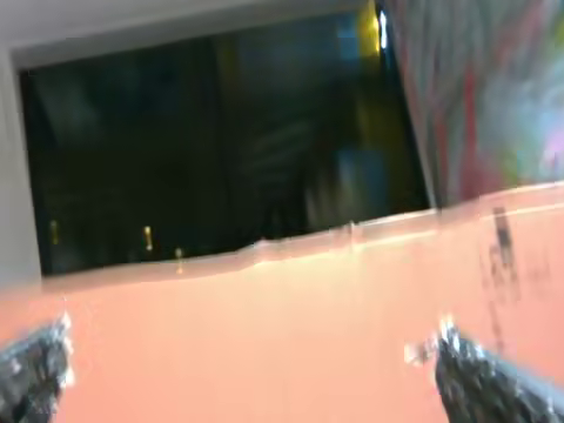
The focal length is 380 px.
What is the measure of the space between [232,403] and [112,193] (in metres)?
2.199

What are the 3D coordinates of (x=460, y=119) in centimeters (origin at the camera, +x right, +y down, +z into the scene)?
(92.1, -48.0, 204.6)

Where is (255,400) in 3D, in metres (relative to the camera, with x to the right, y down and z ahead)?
(-0.044, 0.311, 0.626)

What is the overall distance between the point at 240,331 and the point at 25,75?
281.5cm

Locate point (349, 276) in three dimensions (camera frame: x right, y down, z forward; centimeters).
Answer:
(11.2, 11.0, 65.2)

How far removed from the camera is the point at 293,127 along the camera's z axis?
2582 mm

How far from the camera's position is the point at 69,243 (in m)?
2.454

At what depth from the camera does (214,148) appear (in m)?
2.553

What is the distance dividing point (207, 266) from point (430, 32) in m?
2.119

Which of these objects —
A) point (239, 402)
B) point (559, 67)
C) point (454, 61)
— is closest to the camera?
point (239, 402)

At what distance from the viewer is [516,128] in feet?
5.612

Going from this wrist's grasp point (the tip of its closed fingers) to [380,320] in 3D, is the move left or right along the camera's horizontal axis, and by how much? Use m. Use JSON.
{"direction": "right", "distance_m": 0.170}

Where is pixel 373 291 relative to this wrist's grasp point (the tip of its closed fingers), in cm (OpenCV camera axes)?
(15.9, 10.1, 55.6)

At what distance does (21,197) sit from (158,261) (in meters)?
0.988

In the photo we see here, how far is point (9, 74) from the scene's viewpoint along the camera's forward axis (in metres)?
2.446

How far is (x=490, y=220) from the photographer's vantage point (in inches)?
26.38

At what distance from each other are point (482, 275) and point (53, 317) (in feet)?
2.405

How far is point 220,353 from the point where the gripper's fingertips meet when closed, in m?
0.582

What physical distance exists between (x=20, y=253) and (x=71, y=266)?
319mm

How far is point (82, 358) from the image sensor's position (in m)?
0.623

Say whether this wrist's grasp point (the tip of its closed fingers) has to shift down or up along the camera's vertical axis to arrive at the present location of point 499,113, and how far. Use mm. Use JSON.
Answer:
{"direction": "up", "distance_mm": 477}

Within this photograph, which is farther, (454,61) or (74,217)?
(74,217)

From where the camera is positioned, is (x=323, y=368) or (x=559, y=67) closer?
(x=323, y=368)

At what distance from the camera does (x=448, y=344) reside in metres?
0.093

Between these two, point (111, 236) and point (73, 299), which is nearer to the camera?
point (73, 299)

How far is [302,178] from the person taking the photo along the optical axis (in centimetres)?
255.0

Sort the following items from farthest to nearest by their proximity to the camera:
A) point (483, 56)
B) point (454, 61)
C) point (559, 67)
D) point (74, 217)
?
1. point (74, 217)
2. point (454, 61)
3. point (483, 56)
4. point (559, 67)
